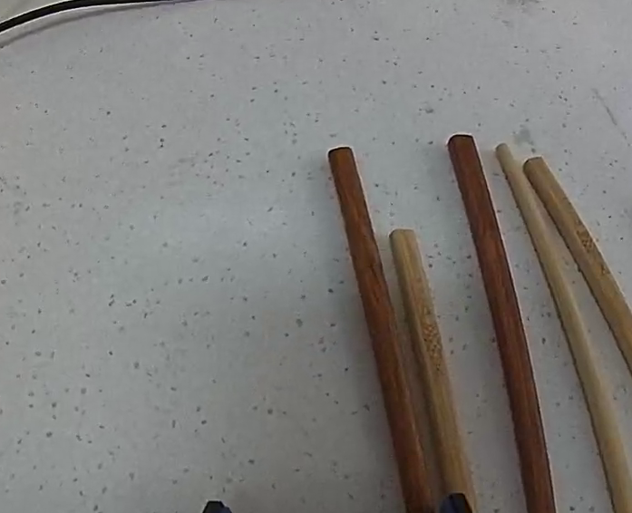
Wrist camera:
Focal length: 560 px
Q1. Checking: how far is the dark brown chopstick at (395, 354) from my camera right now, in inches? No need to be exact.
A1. 5 in, roughly.

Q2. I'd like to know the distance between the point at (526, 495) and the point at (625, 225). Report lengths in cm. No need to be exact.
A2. Just about 9 cm.

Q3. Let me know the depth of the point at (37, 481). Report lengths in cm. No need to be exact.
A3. Maybe 12 cm.

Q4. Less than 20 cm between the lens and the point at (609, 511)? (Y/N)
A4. Y.

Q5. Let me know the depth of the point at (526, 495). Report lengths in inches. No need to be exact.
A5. 5 in or so.

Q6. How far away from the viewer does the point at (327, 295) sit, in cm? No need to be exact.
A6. Its depth is about 15 cm.

